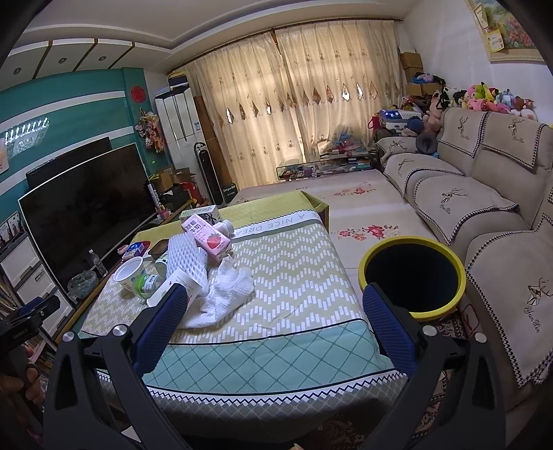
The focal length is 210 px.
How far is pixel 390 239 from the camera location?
44.2 centimetres

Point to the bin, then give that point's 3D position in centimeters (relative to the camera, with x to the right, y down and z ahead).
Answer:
(411, 277), at (34.5, 12.8, 44.4)

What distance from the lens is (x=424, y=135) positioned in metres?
1.598

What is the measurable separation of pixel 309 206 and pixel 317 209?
0.116m

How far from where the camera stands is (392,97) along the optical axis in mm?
2148

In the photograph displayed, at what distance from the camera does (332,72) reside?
7.173ft

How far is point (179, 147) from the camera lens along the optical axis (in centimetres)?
247.8

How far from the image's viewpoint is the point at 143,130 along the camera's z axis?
2095 millimetres

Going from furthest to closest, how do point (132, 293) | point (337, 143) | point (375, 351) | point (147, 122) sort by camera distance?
point (337, 143) > point (147, 122) > point (132, 293) > point (375, 351)

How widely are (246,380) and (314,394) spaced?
8.4 centimetres

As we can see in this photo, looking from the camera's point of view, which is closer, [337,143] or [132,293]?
[132,293]

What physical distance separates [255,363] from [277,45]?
10.467 ft

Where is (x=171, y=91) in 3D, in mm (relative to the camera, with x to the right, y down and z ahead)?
(-1355, -1774, 2134)

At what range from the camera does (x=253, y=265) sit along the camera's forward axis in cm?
41.5

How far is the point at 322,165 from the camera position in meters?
2.606

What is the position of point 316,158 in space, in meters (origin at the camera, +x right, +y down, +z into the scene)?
(0.597, -0.969, 2.867)

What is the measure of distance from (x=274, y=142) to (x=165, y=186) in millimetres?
1615

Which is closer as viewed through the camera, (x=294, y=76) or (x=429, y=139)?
(x=429, y=139)
